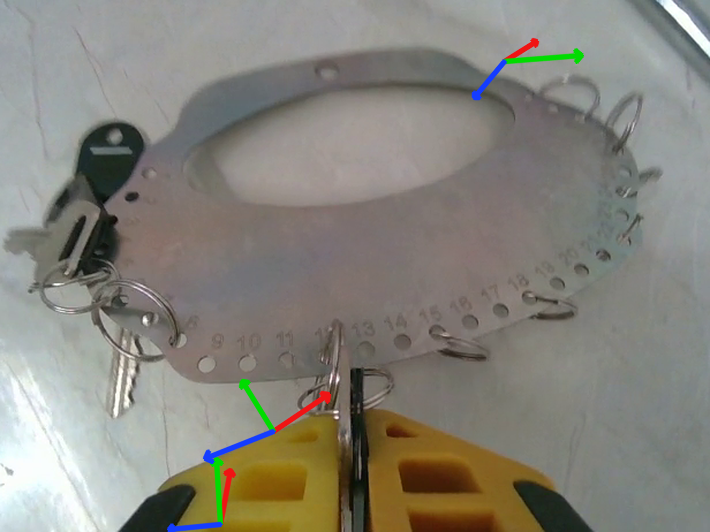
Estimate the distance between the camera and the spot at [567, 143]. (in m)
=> approx. 0.161 meters
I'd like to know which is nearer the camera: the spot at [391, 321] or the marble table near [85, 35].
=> the spot at [391, 321]
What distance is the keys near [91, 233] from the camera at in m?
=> approx. 0.118 meters
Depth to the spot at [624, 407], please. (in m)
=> approx. 0.145 meters
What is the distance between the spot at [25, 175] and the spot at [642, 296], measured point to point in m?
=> approx. 0.215 meters
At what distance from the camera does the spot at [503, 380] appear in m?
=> approx. 0.145 meters
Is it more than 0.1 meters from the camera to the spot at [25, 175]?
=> yes
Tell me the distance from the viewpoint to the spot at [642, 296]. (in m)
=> approx. 0.156 meters
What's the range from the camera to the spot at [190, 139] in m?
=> approx. 0.156 meters
